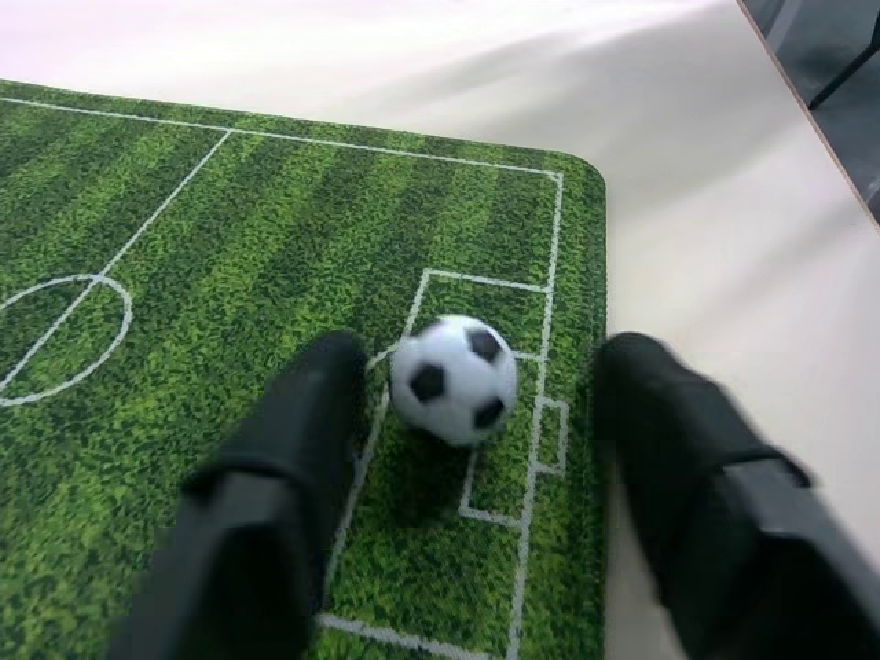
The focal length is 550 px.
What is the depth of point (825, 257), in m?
0.13
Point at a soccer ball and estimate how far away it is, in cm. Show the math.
Location: (454, 370)
Endpoints: (397, 349), (513, 407)
Apparent size = sqrt((513 - 397)^2 + (407 - 349)^2) = 130 px
Real size: about 2.3 cm
Depth = focal length * real size / apparent size = 550 * 2.3 / 130 = 9.7 cm
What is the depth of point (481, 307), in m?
0.12
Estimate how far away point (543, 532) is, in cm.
9.0
